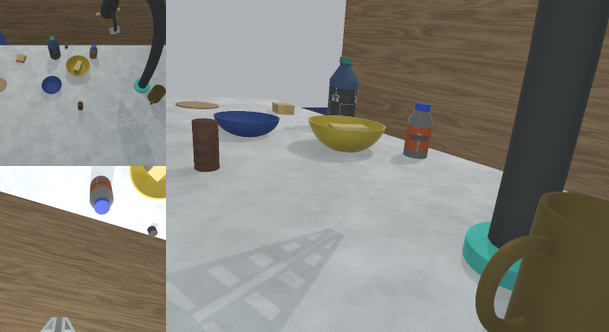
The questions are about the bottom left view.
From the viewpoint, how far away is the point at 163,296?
2.589ft

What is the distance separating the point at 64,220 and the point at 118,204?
59.2cm

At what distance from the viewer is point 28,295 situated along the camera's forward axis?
60.1 centimetres

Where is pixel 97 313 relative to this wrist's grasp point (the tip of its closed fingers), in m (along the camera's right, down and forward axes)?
(0.070, 0.176, 0.483)

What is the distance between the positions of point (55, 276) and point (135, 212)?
15.84 inches

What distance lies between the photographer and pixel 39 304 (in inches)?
23.18

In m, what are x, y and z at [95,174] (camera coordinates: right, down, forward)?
(0.027, -0.168, 0.390)

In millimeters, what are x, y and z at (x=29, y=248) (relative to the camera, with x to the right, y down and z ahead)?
(-235, -1, 757)

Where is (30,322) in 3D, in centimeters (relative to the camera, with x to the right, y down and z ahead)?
(-16.4, 22.8, 53.8)

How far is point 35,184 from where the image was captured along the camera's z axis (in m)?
0.411

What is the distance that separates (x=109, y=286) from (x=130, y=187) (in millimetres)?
449

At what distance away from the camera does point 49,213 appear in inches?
39.26

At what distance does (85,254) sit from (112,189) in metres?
0.464

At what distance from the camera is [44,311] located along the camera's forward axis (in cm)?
57.6

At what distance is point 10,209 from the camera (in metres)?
0.919

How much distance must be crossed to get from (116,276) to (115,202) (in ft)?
1.444

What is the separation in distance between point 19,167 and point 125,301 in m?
0.597

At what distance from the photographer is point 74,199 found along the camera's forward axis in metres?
0.431

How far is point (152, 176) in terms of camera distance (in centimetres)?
34.4
